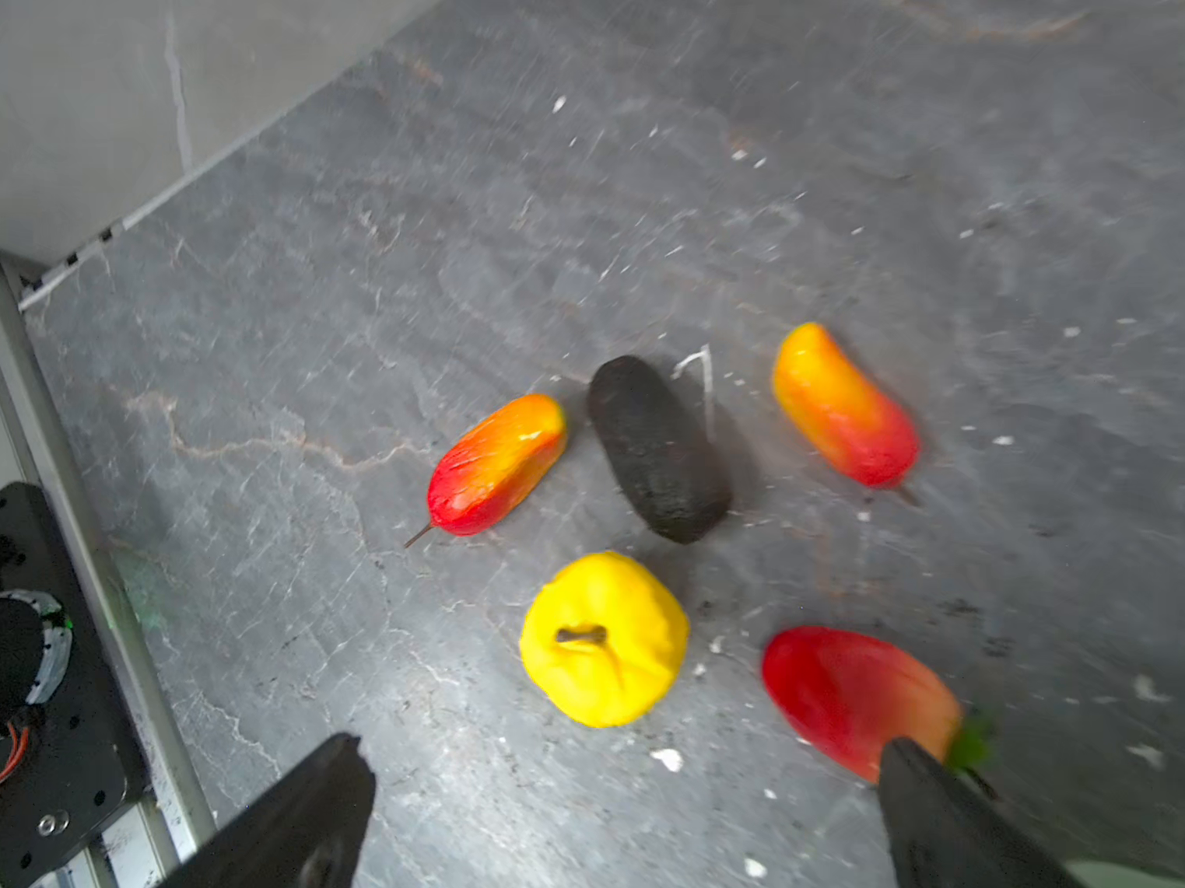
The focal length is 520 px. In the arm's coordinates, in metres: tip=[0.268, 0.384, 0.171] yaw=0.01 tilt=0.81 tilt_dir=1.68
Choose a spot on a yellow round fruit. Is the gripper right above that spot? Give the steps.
Yellow round fruit: at (605, 633)
Spot straight below the gripper: (676, 700)
Gap right in the image ≈ -0.025 m
Gap up in the image ≈ 0.025 m
Image right, in the arm's axes = (cos(yaw), sin(yaw)) = (cos(0.01), sin(0.01)) = (1.000, 0.010)
Image up, in the arm's axes = (-sin(yaw), cos(yaw)) = (-0.010, 1.000)
Move = gap right × image right + gap up × image up = -0.025 × (1.000, 0.010) + 0.025 × (-0.010, 1.000) = (-0.025, 0.025) m
Goal = tip + move = (0.268, 0.384) + (-0.025, 0.025) = (0.243, 0.409) m
Length of the move = √((-0.025)² + 0.025²) = 0.035 m
Lined up (within 0.02 m)? 0.035 ≥ 0.02, so no
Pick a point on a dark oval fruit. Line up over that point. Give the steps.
Dark oval fruit: at (663, 458)
Spot straight below the gripper: (676, 700)
Gap right in the image ≈ -0.002 m
Gap up in the image ≈ 0.094 m
Image right, in the arm's axes = (cos(yaw), sin(yaw)) = (cos(0.01), sin(0.01)) = (1.000, 0.010)
Image up, in the arm's axes = (-sin(yaw), cos(yaw)) = (-0.010, 1.000)
Move = gap right × image right + gap up × image up = -0.002 × (1.000, 0.010) + 0.094 × (-0.010, 1.000) = (-0.003, 0.094) m
Goal = tip + move = (0.268, 0.384) + (-0.003, 0.094) = (0.265, 0.478) m
Length of the move = √((-0.003)² + 0.094²) = 0.094 m
Lined up already (within 0.02 m)? 0.094 ≥ 0.02, so no
